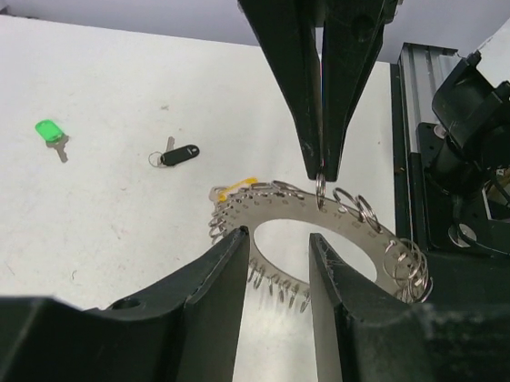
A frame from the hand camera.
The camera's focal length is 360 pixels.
Moving the black-tagged key seen at <185, 153> horizontally to reach the small metal key seen at <59, 144>: right or left? left
Does the gripper undershoot the small metal key seen at <59, 144> with its fingertips when it advances 4 in in its pointing direction? yes
